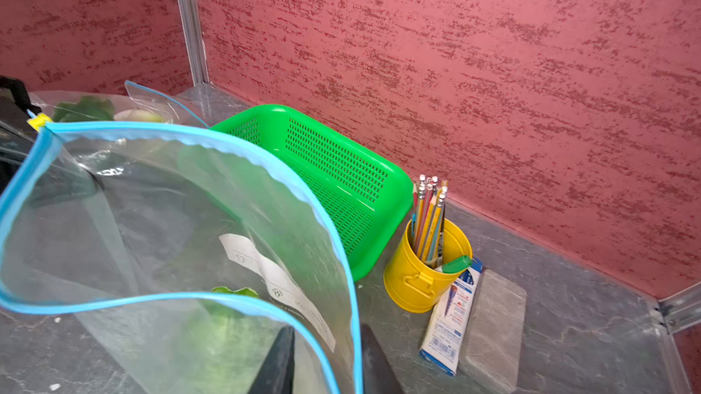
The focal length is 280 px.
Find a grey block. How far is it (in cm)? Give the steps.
Position in the image: (493, 334)
Edges: (486, 387), (499, 275)
Size in the image = √((499 − 486)² + (387 − 275)²) = 113 px
Actual size ≈ 16.0 cm
Depth = focal length × actual size / size in the image = 280 × 16.0 / 113 = 39.6 cm
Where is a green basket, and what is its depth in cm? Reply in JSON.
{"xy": [362, 187], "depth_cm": 56.0}
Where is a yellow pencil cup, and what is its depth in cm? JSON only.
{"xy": [416, 286], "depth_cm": 38.7}
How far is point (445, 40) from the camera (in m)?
0.48
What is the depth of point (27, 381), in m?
0.32
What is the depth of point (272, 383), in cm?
6.9
